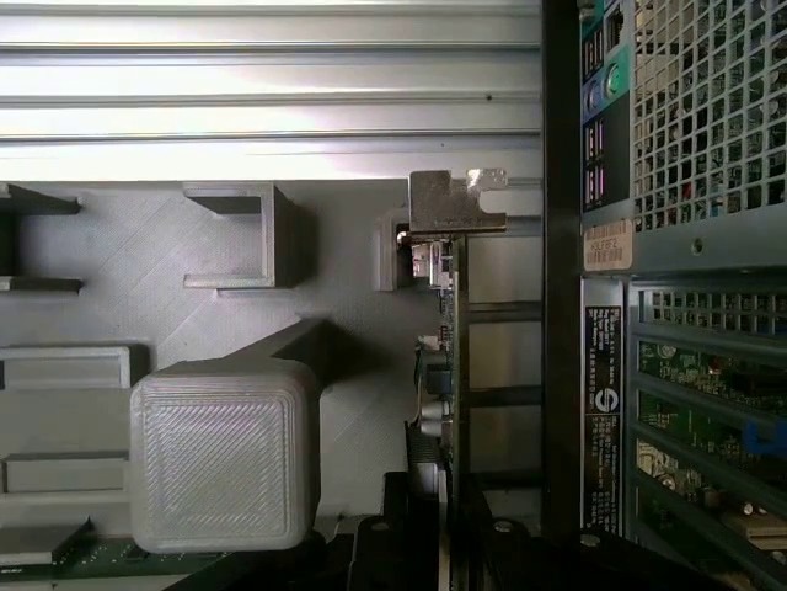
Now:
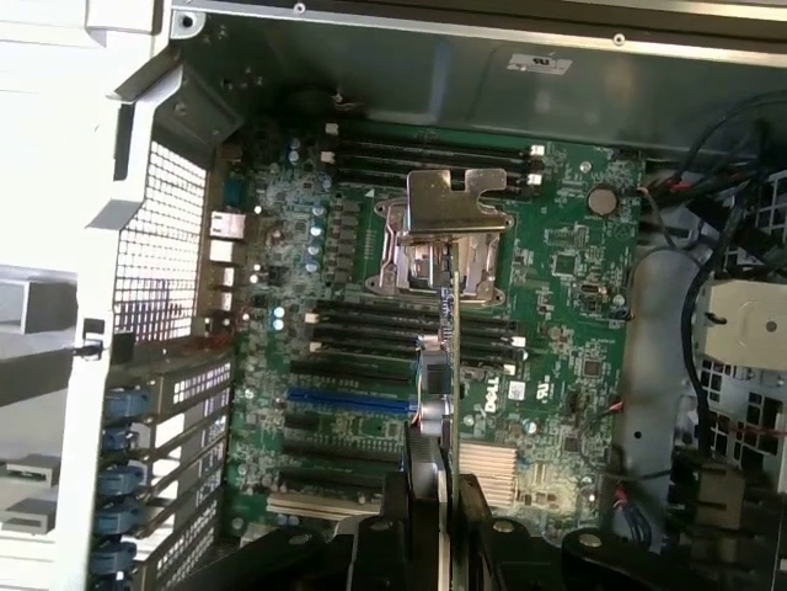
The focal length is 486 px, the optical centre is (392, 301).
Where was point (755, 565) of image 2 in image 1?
out of view
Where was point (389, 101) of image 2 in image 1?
out of view
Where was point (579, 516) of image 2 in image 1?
out of view
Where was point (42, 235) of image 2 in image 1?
[220, 125]
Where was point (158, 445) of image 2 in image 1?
out of view
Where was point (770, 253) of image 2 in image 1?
out of view
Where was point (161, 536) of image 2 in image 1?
out of view
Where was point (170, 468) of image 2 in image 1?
out of view
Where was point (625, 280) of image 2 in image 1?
out of view
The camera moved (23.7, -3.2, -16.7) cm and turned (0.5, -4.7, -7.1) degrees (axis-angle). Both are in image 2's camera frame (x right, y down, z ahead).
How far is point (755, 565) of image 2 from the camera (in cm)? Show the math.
In image 1: out of view, so can't triangulate
Estimated depth ≈ 27.7 cm
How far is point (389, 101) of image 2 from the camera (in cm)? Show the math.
In image 1: out of view, so can't triangulate
Estimated depth ≈ 32.5 cm
